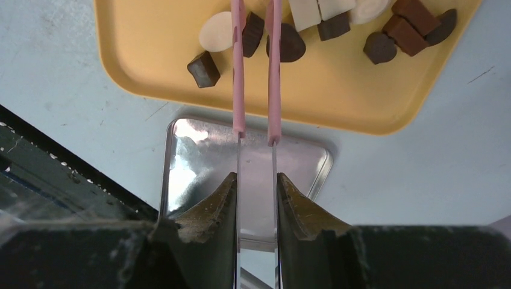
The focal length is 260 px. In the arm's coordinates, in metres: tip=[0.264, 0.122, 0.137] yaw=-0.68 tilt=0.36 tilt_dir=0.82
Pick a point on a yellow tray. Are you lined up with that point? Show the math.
Yellow tray: at (346, 93)
Going straight down, the gripper lands at: (254, 98)
Error right in the image ≈ 0.093 m
Error up in the image ≈ 0.002 m
Image right, in the arm's axes = (cos(yaw), sin(yaw)) = (cos(-0.68), sin(-0.68)) = (0.778, -0.629)
Image up, in the arm's axes = (-sin(yaw), cos(yaw)) = (0.629, 0.778)
Move = error right × image right + error up × image up = 0.093 × (0.778, -0.629) + 0.002 × (0.629, 0.778) = (0.074, -0.057) m
Goal = tip + move = (0.264, 0.122) + (0.074, -0.057) = (0.338, 0.065) m
Length of the move = √(0.074² + (-0.057)²) = 0.093 m
Lined up (within 0.02 m)? 0.093 ≥ 0.02, so no
